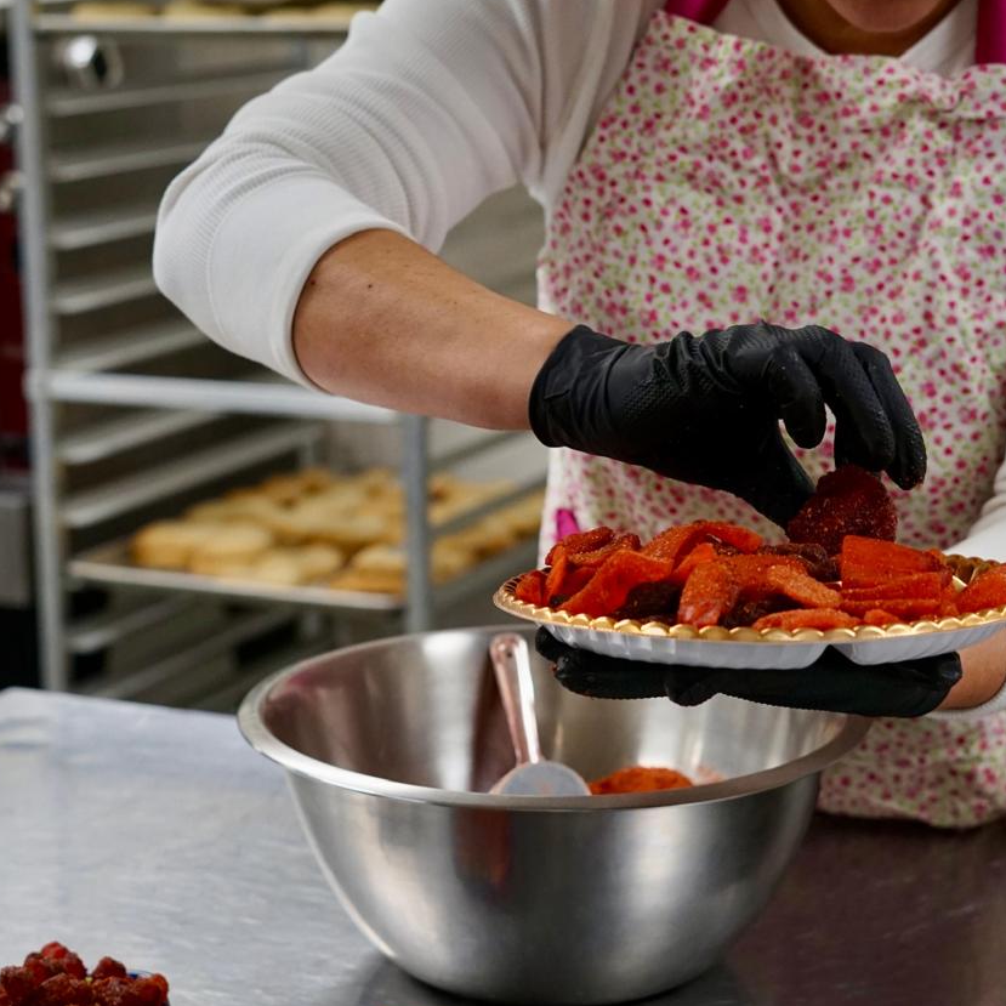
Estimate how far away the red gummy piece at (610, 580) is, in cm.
111.5
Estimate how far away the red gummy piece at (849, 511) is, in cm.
120.5
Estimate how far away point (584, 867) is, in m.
1.18
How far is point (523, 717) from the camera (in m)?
1.43
